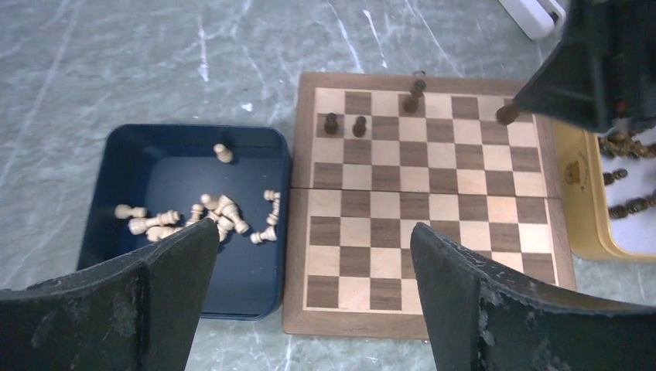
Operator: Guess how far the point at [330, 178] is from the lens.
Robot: That's 35.7 cm.
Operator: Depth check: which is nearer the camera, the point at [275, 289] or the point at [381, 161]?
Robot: That's the point at [275, 289].
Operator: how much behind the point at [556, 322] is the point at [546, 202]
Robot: I'd say 29.5 cm.
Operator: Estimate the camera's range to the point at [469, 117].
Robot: 37.8 cm, roughly.
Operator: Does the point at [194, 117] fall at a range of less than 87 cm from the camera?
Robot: yes
